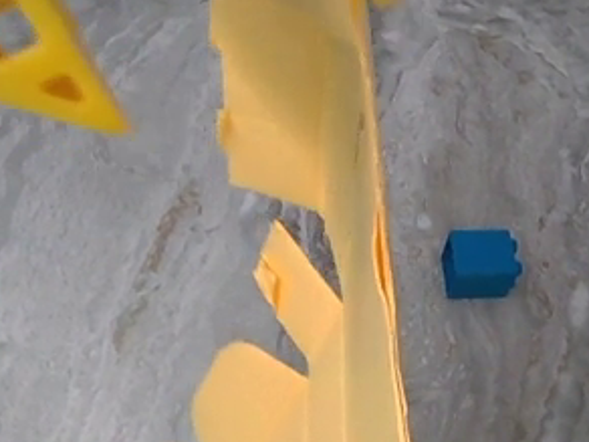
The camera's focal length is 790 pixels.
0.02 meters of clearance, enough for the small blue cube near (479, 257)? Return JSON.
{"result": false}
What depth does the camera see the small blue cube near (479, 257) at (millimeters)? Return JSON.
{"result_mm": 480}
